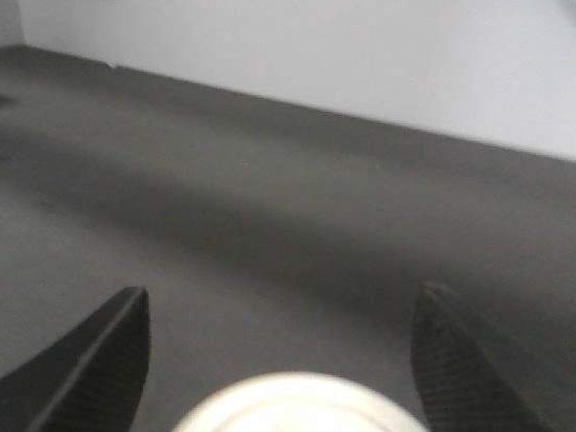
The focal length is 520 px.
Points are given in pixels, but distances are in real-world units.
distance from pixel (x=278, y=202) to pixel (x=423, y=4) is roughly 329mm
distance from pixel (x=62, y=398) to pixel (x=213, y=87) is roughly 772mm
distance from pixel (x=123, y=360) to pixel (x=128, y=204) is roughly 363mm
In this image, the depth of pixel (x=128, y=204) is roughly 446mm.
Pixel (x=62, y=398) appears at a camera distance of 77mm.
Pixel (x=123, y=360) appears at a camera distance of 101mm.
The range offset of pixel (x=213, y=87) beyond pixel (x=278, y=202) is 343mm.
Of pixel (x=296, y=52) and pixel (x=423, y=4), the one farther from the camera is pixel (x=296, y=52).
